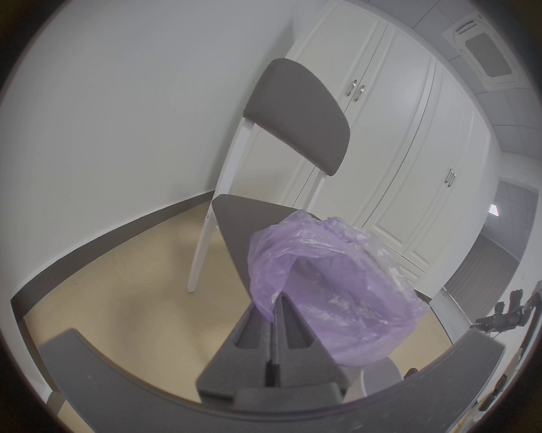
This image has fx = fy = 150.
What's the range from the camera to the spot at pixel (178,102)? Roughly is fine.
45 centimeters

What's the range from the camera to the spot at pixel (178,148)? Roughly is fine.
61 centimeters

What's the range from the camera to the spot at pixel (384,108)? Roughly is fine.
50 centimeters

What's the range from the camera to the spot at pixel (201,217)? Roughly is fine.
96 centimeters

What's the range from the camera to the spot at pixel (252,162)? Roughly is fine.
72 centimeters

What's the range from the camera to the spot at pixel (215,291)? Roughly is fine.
55 centimeters

